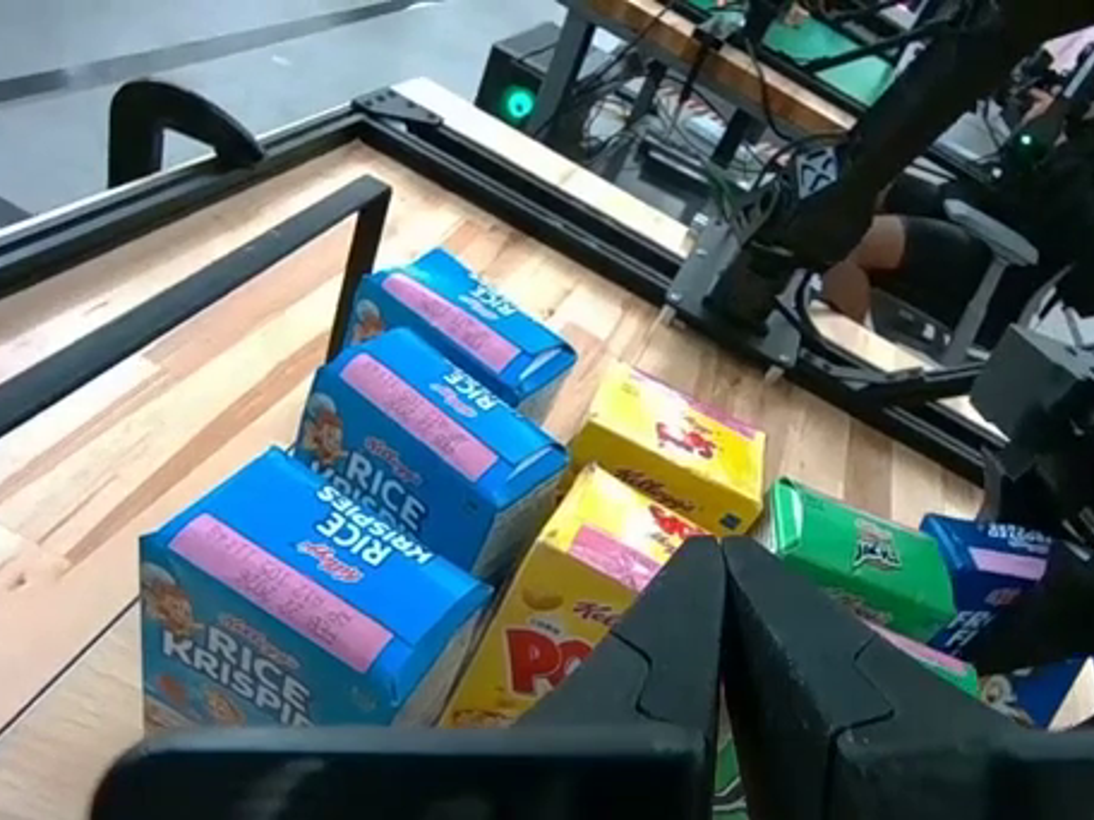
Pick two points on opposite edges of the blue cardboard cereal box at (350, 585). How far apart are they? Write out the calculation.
Real size ≈ 8.1 cm
Opposite edges: (143, 590), (481, 583)
Apparent size = √((481 − 143)² + (590 − 583)²) = 338 px
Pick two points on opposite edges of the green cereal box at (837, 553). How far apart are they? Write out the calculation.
Real size ≈ 7.5 cm
Opposite edges: (770, 525), (953, 602)
Apparent size = √((953 − 770)² + (602 − 525)²) = 199 px
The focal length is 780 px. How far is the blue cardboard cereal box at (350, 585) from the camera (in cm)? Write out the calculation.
Depth = focal length × real size ÷ apparent size = 780 × 8.1 ÷ 338 = 18.7 cm
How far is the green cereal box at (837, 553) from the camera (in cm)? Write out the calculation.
Depth = focal length × real size ÷ apparent size = 780 × 7.5 ÷ 199 = 29.4 cm
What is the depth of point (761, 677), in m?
0.079
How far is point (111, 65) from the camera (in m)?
2.089
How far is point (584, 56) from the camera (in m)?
1.705
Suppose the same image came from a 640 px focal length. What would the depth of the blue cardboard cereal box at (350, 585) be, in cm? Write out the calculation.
Depth = focal length × real size ÷ apparent size = 640 × 8.1 ÷ 338 = 15.3 cm
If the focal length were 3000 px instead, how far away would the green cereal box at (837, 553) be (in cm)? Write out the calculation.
Depth = focal length × real size ÷ apparent size = 3000 × 7.5 ÷ 199 = 113.1 cm
